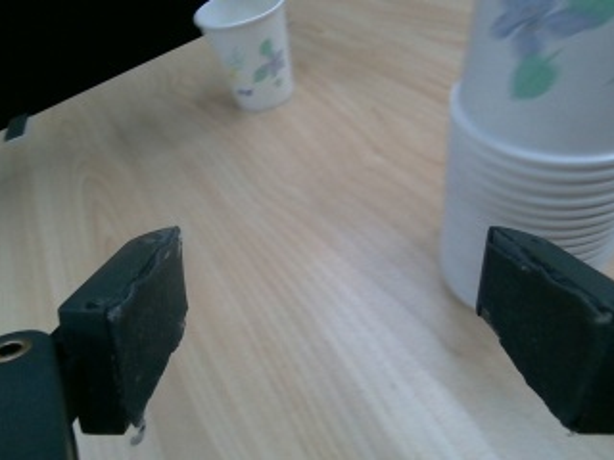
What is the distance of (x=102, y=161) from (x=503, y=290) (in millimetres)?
360

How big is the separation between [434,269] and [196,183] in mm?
186

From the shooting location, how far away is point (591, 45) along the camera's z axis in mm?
106

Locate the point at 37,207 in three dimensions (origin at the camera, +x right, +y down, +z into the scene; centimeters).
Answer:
(-22.2, -1.8, 33.7)

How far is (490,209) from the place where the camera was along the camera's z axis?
15.6 centimetres

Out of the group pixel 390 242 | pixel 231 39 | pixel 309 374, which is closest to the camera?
pixel 309 374

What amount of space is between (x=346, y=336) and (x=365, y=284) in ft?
0.106

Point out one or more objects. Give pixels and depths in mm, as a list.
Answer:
- single cup (248, 52): 320 mm

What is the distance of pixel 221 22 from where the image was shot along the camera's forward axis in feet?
1.143

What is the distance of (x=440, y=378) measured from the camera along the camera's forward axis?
18.9 cm

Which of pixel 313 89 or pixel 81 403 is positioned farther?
pixel 313 89

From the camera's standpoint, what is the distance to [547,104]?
0.119 metres

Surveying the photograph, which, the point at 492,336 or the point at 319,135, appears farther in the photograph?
the point at 319,135

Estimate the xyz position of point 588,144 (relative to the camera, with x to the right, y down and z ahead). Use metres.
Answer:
(0.083, -0.025, 0.125)

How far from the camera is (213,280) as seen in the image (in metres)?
0.251

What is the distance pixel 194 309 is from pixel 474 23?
19.5 cm

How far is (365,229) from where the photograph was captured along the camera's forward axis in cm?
25.5

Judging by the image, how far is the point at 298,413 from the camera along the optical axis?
19.1 centimetres
